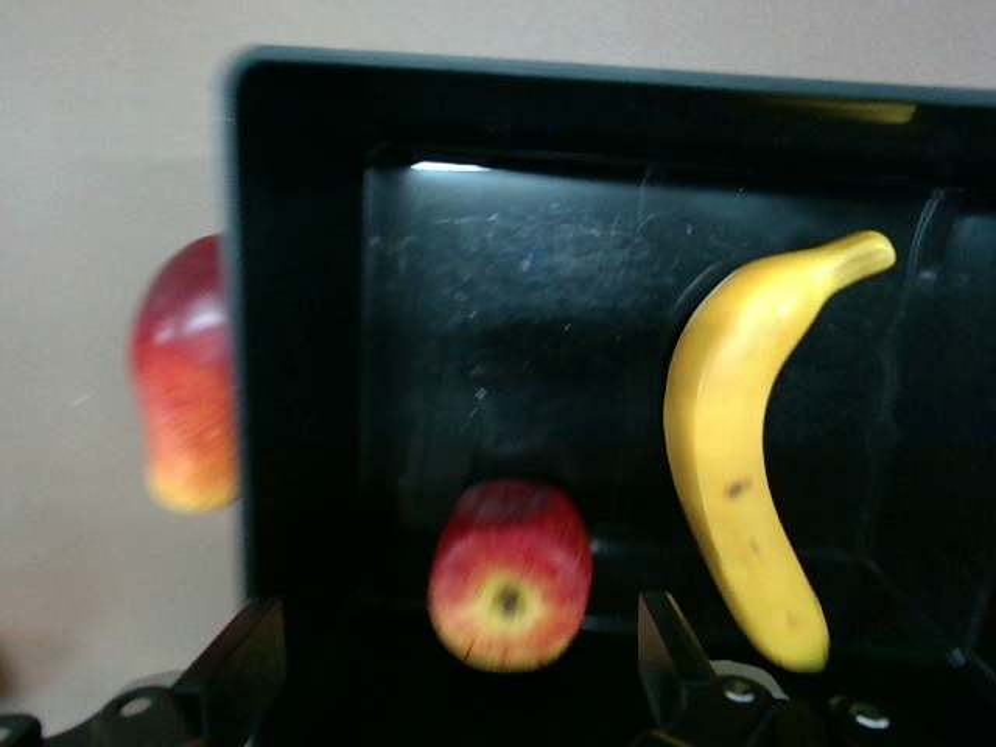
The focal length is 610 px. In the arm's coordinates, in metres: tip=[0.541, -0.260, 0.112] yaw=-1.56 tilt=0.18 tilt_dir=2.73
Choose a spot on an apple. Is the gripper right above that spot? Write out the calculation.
Apple: pixel (511, 575)
Going straight down, the gripper lands at: (499, 451)
Error right in the image: about 0.009 m
Error up in the image: about -0.024 m
Image right, in the arm's axes = (cos(yaw), sin(yaw)) = (cos(-1.56), sin(-1.56)) = (0.011, -1.000)
Image up, in the arm's axes = (-sin(yaw), cos(yaw)) = (1.000, 0.011)
Move = error right * image right + error up * image up = 0.009 * (0.011, -1.000) + (-0.024) * (1.000, 0.011) = (-0.024, -0.009) m
Target = tip + move = (0.541, -0.260) + (-0.024, -0.009) = (0.517, -0.269) m
Distance to move = sqrt((-0.024)^2 + (-0.009)^2) = 0.026 m
Lined up (within 0.02 m)? 0.026 >= 0.02, so no
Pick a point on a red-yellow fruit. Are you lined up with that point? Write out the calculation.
Red-yellow fruit: pixel (187, 375)
Going straight down, the gripper lands at: (499, 451)
Error right in the image: about -0.110 m
Error up in the image: about 0.050 m
Image right, in the arm's axes = (cos(yaw), sin(yaw)) = (cos(-1.56), sin(-1.56)) = (0.011, -1.000)
Image up, in the arm's axes = (-sin(yaw), cos(yaw)) = (1.000, 0.011)
Move = error right * image right + error up * image up = -0.110 * (0.011, -1.000) + 0.050 * (1.000, 0.011) = (0.049, 0.111) m
Target = tip + move = (0.541, -0.260) + (0.049, 0.111) = (0.590, -0.149) m
Distance to move = sqrt(0.049^2 + 0.111^2) = 0.121 m
Lined up (within 0.02 m)? 0.121 >= 0.02, so no
